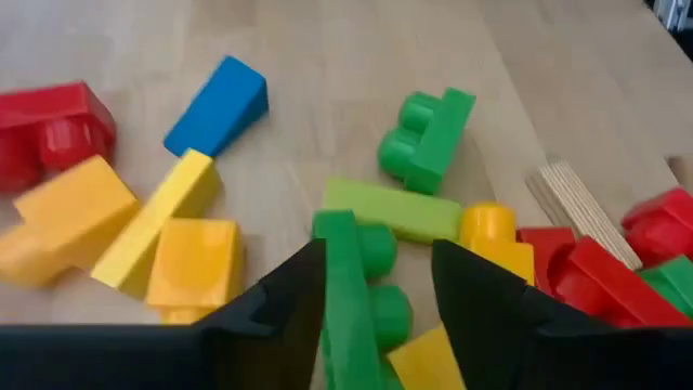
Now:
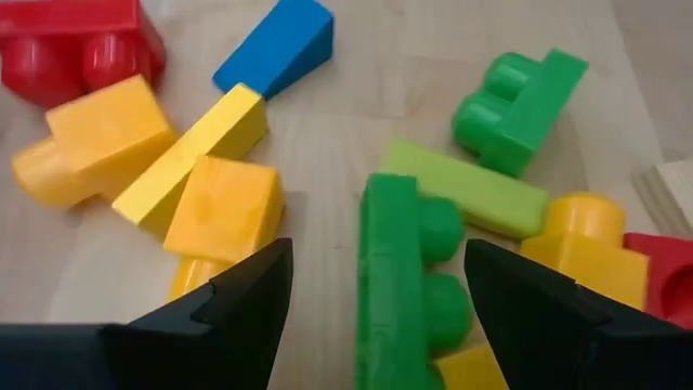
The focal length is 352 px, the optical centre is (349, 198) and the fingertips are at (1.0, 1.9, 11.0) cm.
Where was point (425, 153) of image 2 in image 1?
[357, 186]
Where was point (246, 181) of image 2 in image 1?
[210, 234]
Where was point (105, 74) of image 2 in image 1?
[63, 156]
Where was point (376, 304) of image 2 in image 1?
[333, 319]
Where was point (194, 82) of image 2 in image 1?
[146, 149]
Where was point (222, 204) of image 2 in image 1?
[192, 257]
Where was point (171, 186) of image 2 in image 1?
[143, 249]
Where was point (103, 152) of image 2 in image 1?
[75, 228]
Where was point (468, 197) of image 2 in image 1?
[396, 218]
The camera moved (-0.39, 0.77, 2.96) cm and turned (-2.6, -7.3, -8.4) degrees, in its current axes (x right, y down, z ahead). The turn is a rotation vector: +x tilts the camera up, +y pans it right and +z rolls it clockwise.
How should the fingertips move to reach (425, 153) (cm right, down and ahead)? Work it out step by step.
In image 1: (357, 186)
Lens distortion: small
Corrected for the turn = (357, 186) rotated by (2.6, 7.3, 8.4) degrees = (405, 174)
Parallax in y = 174 − 153 = 21 px
Pixels from centre = 174 − 198 = -24 px
Depth = (focal length × move down − pixels from centre × move ahead) ÷ parallax = (352 × 0.77 − (-24) × 2.96) ÷ 21 = (271.04 − (-71.04)) ÷ 21 = 342.08 ÷ 21 = 16.3 cm
Right of the camera = (x − centre x) × depth ÷ focal length = (425 − 349) × 16.3 ÷ 352 = 3.5 cm
Down from the camera = (y − centre y) × depth ÷ focal length = (153 − 198) × 16.3 ÷ 352 = -2.1 cm
Offset = (right, down, depth) − fingertips = (3.5, -2.1, 16.3) − (1.0, 1.9, 11.0) = (2.5, -4.0, 5.3) cm
If I closed now, would that point be between the fingertips? no
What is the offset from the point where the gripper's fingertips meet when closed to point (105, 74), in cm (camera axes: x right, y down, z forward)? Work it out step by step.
In image 1: (63, 156)
Lens distortion: small
Corrected for the turn = (63, 156) rotated by (2.6, 7.3, 8.4) degrees = (138, 109)
Parallax in y = 109 − 74 = 35 px
Pixels from centre = 109 − 198 = -89 px
Depth = (focal length × move down − pixels from centre × move ahead) ÷ parallax = (352 × 0.77 − (-89) × 2.96) ÷ 35 = (271.04 − (-263.44)) ÷ 35 = 534.48 ÷ 35 = 15.3 cm
Right of the camera ≈ -10.8 cm
Down from the camera ≈ -5.5 cm
Offset = (right, down, depth) − fingertips = (-10.8, -5.5, 15.3) − (1.0, 1.9, 11.0) = (-11.8, -7.4, 4.3) cm
If I closed now, would that point be between the fingertips? no
